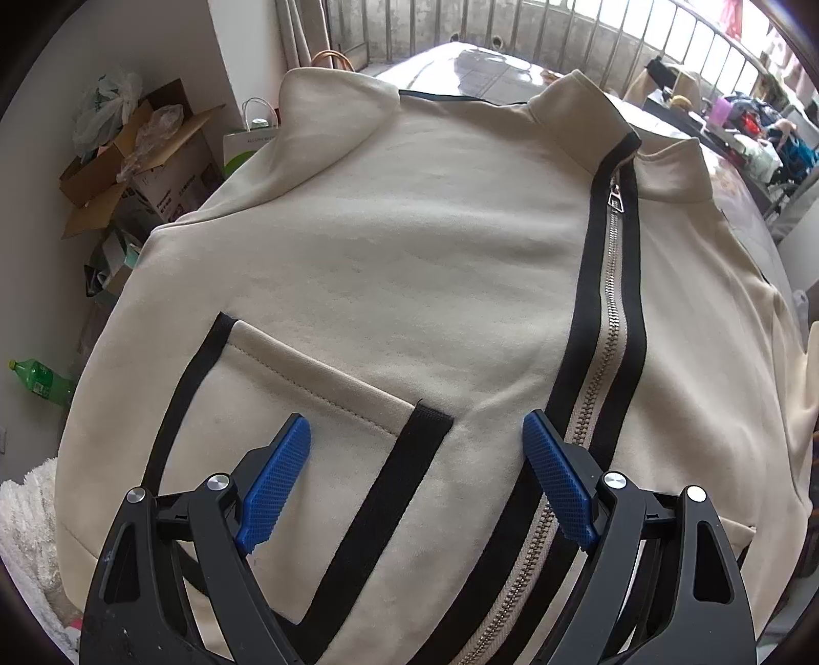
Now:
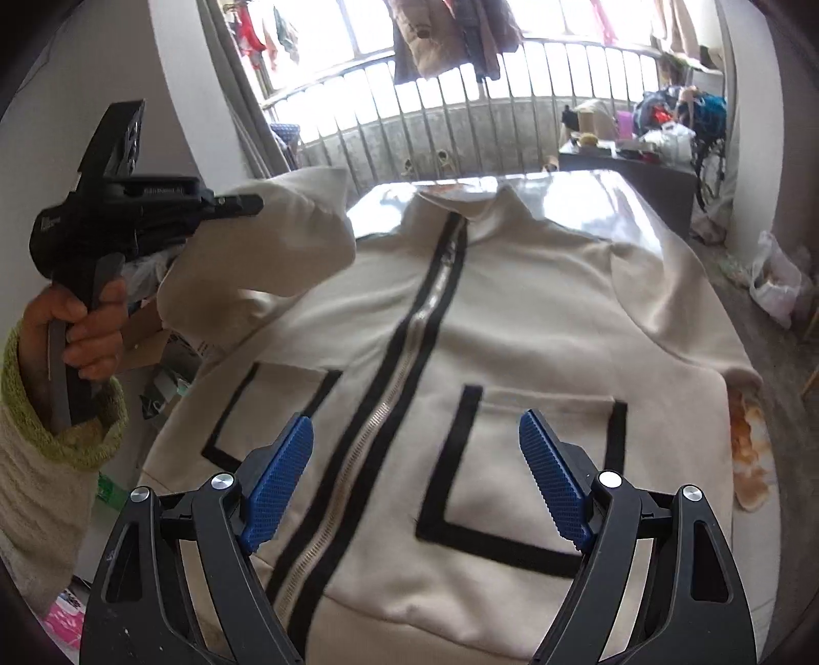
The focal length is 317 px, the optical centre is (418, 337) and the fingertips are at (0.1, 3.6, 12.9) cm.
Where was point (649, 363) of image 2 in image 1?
[781, 490]
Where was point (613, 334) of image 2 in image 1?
[771, 438]
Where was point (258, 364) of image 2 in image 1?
[233, 326]
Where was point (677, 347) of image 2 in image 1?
[796, 473]
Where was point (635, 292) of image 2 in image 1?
[785, 377]
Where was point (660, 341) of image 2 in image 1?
[792, 463]
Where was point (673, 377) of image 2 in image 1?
[784, 511]
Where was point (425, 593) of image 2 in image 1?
out of view
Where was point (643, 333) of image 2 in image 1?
[786, 446]
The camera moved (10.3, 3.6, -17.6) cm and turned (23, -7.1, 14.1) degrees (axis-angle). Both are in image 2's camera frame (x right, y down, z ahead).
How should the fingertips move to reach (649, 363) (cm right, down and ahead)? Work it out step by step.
In image 1: (781, 490)
Lens distortion: too large to triangulate
Depth by eye ~ 18.7 cm
Right of the camera ~ 17.1 cm
Down from the camera ~ 1.9 cm
From the fingertips = (right, down, depth) - fingertips = (17.1, 1.9, 18.7) - (0.1, 3.6, 12.9) = (17.0, -1.7, 5.8) cm
Would the fingertips close on that exact spot? no
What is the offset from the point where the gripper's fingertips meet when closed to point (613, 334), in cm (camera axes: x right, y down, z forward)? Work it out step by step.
In image 1: (771, 438)
Lens distortion: too large to triangulate
Depth by eye ~ 21.8 cm
Right of the camera ~ 15.6 cm
Down from the camera ~ -0.2 cm
From the fingertips = (right, down, depth) - fingertips = (15.6, -0.2, 21.8) - (0.1, 3.6, 12.9) = (15.5, -3.8, 8.9) cm
Would the fingertips close on that exact spot? no
